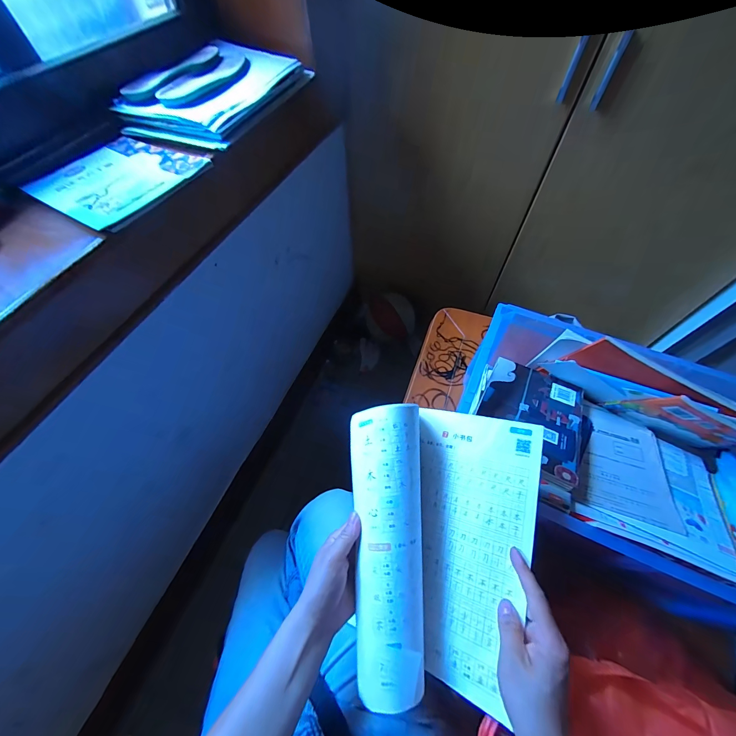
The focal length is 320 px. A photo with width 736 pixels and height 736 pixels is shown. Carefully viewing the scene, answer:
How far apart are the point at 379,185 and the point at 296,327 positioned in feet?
1.564

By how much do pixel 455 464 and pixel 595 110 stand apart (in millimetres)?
740

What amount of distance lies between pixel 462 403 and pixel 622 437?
27.8cm

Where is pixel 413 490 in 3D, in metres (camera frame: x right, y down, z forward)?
(0.053, 0.143, 0.369)

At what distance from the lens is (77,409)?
17.51 inches

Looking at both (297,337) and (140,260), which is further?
(297,337)

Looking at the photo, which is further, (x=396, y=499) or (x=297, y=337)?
(x=297, y=337)

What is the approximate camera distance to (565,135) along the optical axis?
67.6 cm

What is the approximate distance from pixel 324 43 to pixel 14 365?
0.780 meters

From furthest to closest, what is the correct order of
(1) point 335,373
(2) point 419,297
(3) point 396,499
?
(1) point 335,373 > (2) point 419,297 > (3) point 396,499

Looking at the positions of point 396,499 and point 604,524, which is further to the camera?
point 604,524

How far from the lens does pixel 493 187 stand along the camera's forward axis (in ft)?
2.666

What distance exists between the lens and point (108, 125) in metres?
0.541

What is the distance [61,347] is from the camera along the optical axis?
0.404 m

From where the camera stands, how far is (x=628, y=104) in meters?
0.602

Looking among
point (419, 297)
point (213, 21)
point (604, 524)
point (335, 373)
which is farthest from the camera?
point (335, 373)

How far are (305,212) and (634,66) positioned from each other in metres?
0.691

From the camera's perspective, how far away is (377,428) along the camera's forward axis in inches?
15.11

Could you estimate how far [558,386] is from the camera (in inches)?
21.89

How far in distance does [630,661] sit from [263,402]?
0.873m

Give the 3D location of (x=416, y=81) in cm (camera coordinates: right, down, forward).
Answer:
(11.0, -64.7, 71.6)

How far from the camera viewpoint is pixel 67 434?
443 millimetres

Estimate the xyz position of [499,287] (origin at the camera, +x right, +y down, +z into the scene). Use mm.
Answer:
(432, -263, 1039)
